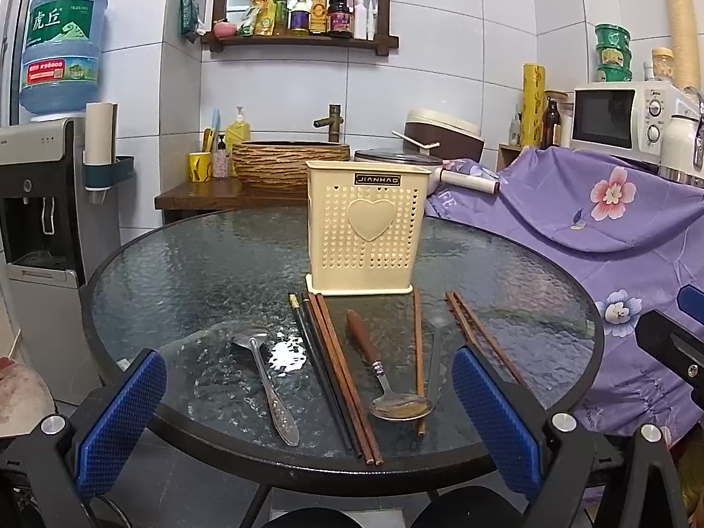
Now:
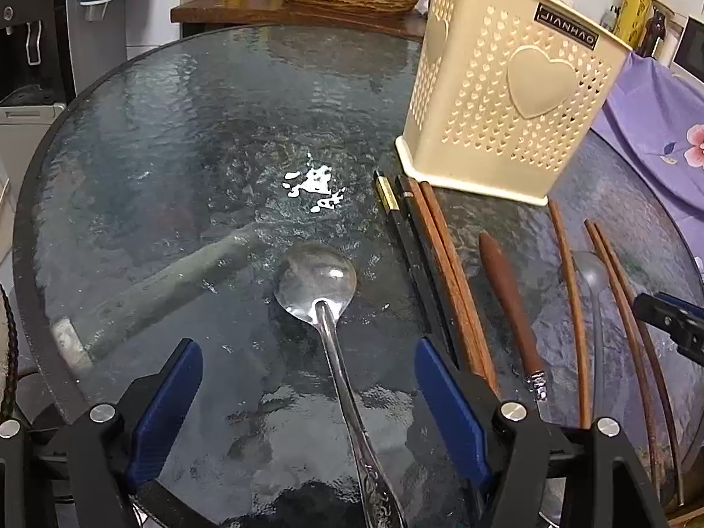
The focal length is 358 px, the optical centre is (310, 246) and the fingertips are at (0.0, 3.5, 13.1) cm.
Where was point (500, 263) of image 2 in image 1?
[356, 321]
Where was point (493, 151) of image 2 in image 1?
[357, 266]
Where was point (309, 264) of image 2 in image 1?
[248, 332]
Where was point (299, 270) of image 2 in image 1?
[242, 335]
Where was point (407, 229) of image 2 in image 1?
[303, 315]
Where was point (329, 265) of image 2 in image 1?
[260, 332]
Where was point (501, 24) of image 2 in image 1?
[336, 194]
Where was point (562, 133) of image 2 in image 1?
[400, 242]
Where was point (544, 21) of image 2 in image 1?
[361, 182]
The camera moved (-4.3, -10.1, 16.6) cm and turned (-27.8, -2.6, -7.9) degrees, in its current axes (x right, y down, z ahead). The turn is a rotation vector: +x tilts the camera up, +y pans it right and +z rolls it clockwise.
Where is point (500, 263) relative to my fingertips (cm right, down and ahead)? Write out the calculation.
In image 1: (356, 321)
Lens distortion: too large to triangulate
Depth ≈ 18.2 cm
Right of the camera ≈ 10.8 cm
Down from the camera ≈ 1.0 cm
Offset = (right, down, depth) − fingertips = (10.8, 1.0, 18.2) − (0.0, 3.5, 13.1) = (10.8, -2.5, 5.1) cm
Between the fingers? no
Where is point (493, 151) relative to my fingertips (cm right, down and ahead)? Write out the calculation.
In image 1: (357, 266)
Lens distortion: too large to triangulate
Depth ≈ 22.2 cm
Right of the camera ≈ 12.9 cm
Down from the camera ≈ -6.7 cm
Offset = (right, down, depth) − fingertips = (12.9, -6.7, 22.2) − (0.0, 3.5, 13.1) = (12.9, -10.2, 9.1) cm
Between the fingers? no
